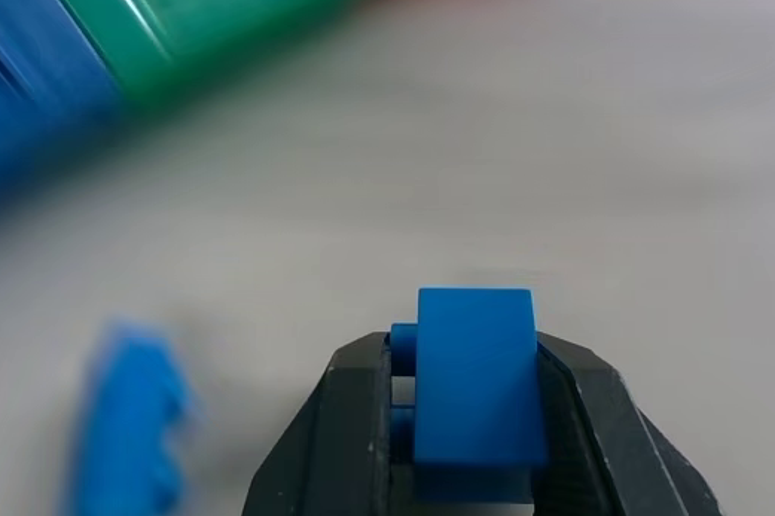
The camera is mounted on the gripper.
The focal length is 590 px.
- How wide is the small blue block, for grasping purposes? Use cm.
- 1.7 cm
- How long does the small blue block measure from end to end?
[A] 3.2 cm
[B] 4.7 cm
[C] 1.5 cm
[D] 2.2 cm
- A
